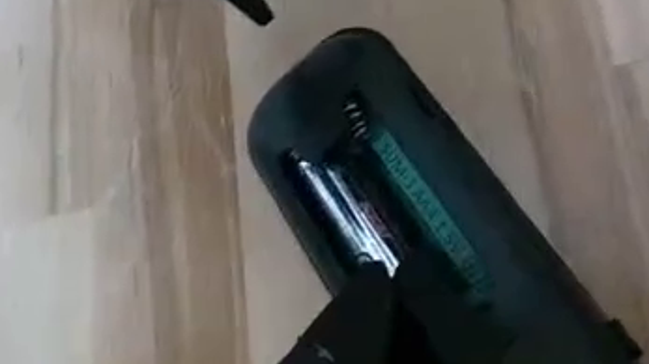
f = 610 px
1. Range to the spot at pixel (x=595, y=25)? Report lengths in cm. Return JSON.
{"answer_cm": 11.6}
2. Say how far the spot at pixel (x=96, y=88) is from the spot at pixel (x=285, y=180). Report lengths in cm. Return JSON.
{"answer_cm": 6.7}
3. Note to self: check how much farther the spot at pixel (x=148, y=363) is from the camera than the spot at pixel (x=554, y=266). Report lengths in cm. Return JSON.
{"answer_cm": 2.9}
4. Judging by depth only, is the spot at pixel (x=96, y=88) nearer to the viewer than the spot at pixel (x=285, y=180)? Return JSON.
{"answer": false}
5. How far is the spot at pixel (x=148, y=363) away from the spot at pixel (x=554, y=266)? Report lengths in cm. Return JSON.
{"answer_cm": 8.9}
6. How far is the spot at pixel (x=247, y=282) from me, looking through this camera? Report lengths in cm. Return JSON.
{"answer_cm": 13.1}
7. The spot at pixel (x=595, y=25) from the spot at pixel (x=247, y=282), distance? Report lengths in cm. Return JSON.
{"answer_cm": 8.8}
